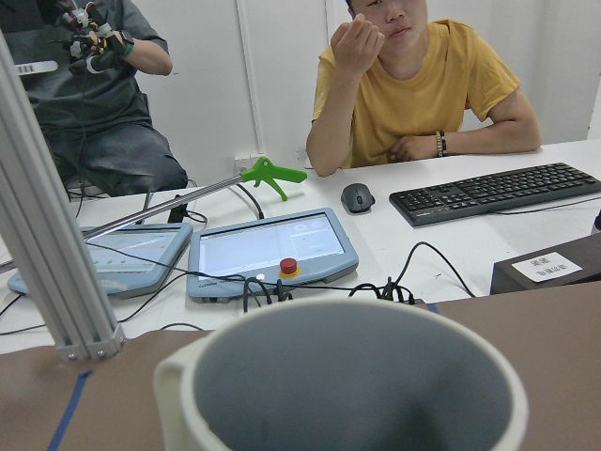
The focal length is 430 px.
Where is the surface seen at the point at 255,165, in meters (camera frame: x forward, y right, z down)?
(0.989, -0.104, -0.133)

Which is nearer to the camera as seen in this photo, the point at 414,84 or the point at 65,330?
the point at 65,330

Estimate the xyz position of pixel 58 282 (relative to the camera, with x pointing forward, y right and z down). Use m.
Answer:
(0.445, -0.249, 0.060)

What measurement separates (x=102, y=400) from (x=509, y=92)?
1120 millimetres

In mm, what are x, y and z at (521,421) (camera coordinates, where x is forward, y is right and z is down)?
(107, 54, 49)

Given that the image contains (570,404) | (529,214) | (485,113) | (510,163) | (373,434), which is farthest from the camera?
(485,113)

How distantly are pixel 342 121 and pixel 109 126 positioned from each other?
0.78 m

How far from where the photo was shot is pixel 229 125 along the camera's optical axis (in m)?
2.31

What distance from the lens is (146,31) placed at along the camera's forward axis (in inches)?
57.73

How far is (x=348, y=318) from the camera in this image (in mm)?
148

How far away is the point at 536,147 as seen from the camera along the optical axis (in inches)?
44.82

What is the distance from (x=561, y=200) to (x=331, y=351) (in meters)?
0.94

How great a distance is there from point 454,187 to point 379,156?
0.33m

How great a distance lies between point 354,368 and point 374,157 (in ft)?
3.77

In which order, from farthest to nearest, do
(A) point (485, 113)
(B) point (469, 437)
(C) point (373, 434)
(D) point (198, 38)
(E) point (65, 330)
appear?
(D) point (198, 38), (A) point (485, 113), (E) point (65, 330), (C) point (373, 434), (B) point (469, 437)

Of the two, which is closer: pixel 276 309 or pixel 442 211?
pixel 276 309

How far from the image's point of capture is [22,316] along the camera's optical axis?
75.3 cm

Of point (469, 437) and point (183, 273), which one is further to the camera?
point (183, 273)

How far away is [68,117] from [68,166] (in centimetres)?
15.0

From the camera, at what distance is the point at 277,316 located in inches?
5.77

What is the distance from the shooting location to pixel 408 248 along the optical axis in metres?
0.81

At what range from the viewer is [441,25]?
1.12 metres

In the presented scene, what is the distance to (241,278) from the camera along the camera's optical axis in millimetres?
724
